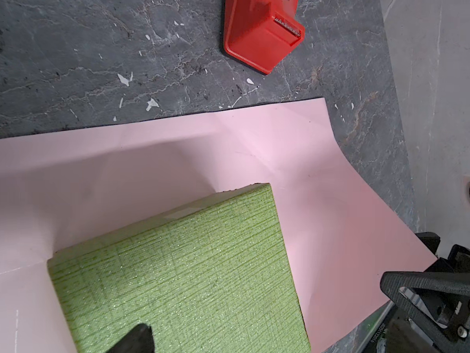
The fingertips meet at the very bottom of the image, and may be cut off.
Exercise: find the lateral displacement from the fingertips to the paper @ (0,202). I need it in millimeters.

left by 156

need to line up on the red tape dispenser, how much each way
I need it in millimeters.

left by 1, up by 99

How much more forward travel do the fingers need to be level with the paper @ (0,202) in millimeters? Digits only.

75

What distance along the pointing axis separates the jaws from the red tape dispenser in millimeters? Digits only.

208

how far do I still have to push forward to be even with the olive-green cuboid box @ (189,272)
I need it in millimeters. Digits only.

52

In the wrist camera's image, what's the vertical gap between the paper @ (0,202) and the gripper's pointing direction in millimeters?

up by 12

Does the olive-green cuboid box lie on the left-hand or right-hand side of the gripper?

left

